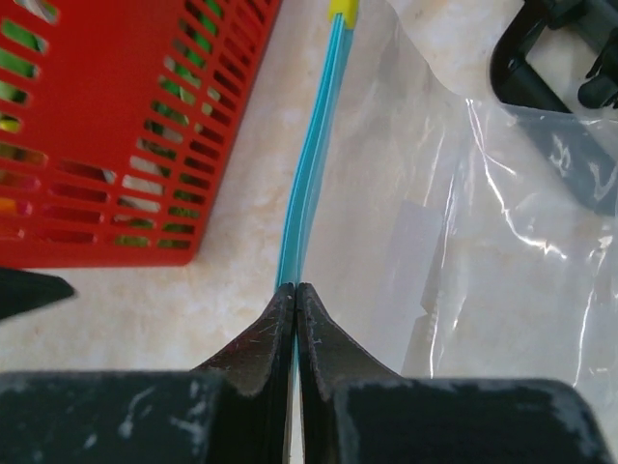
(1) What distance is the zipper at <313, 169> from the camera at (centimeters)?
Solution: about 14.6 centimeters
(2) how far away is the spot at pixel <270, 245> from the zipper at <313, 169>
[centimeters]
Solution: about 22.2 centimeters
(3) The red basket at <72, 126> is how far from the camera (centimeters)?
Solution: about 25.7 centimeters
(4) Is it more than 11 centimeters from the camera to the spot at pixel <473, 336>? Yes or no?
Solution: yes
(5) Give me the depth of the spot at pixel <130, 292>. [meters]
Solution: about 0.439 meters
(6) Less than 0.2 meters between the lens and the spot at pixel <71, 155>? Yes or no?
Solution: no
